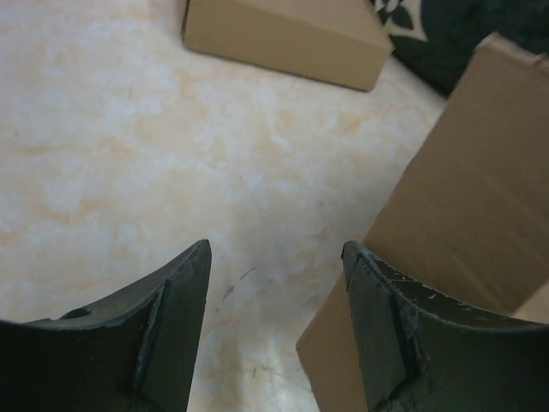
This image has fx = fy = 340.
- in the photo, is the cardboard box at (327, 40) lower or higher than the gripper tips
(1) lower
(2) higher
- 2
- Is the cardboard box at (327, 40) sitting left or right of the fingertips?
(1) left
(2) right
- 2
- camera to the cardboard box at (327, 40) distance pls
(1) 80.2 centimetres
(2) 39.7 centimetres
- 2
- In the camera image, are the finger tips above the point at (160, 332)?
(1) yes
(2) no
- 1
